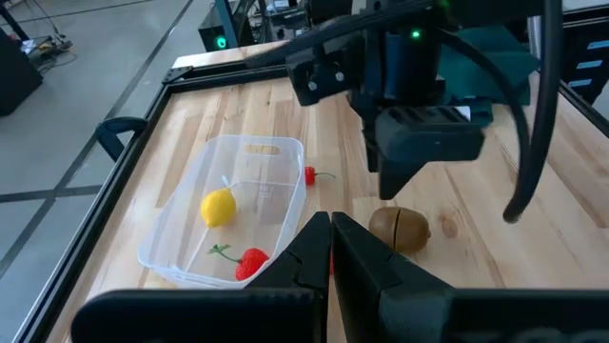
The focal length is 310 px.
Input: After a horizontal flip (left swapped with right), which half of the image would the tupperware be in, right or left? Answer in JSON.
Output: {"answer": "right"}
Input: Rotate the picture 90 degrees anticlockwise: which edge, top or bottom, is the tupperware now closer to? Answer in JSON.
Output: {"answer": "bottom"}
